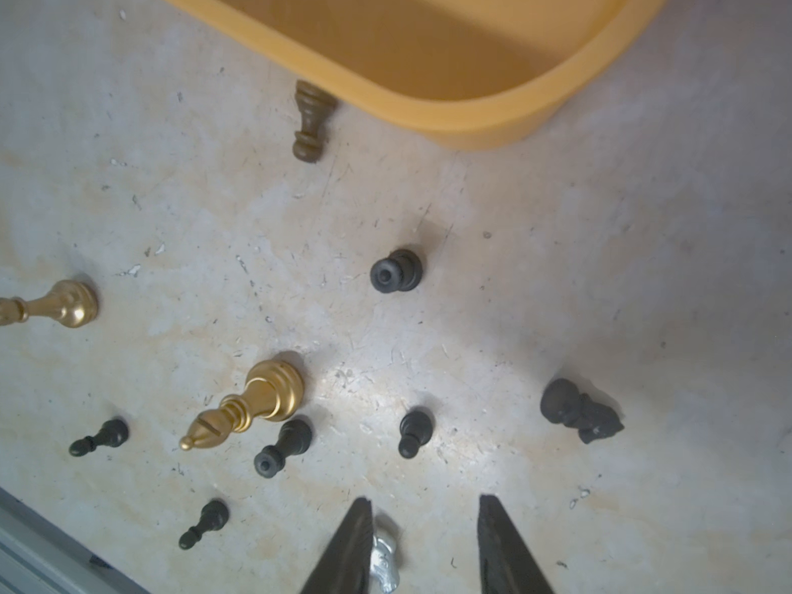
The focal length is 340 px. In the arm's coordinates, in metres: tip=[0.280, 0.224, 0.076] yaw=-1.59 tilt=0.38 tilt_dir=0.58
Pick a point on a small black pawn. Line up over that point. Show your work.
Small black pawn: pixel (115, 431)
Where the gripper would land: (460, 402)
Error right in the picture ~ -0.202 m
Error up in the picture ~ -0.033 m
Picture right, in the arm's axes = (cos(yaw), sin(yaw)) = (cos(-1.59), sin(-1.59)) = (-0.019, -1.000)
Picture up, in the arm's axes = (-sin(yaw), cos(yaw)) = (1.000, -0.019)
Move = error right * picture right + error up * picture up = -0.202 * (-0.019, -1.000) + (-0.033) * (1.000, -0.019) = (-0.029, 0.203) m
Goal = tip + move = (0.280, 0.224) + (-0.029, 0.203) = (0.251, 0.427) m
Distance to move = sqrt((-0.029)**2 + 0.203**2) = 0.205 m
Lined up before moving (within 0.02 m)? 0.205 >= 0.02, so no
